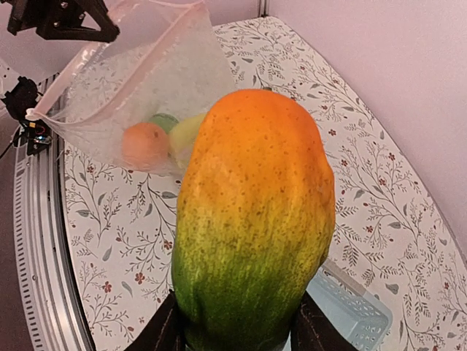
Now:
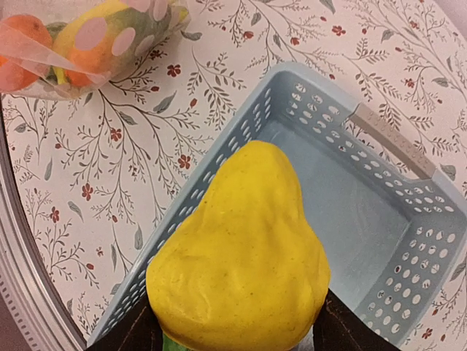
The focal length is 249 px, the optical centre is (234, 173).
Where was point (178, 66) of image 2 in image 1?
hidden
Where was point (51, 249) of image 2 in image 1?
[97, 310]
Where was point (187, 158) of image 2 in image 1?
hidden
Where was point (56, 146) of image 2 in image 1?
[117, 239]
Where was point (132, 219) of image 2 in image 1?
hidden
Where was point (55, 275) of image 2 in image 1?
[95, 329]
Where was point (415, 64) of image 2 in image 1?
[376, 214]
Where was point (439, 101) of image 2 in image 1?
[391, 239]
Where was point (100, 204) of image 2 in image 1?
[149, 288]
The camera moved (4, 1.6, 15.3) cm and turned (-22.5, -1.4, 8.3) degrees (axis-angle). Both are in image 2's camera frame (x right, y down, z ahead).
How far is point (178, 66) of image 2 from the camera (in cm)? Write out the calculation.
Match in image 1: hidden, so can't triangulate
Depth ≈ 25.5 cm
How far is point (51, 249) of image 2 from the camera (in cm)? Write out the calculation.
Match in image 1: (97, 310)
Lens distortion: too large to triangulate
Depth ≈ 24.8 cm
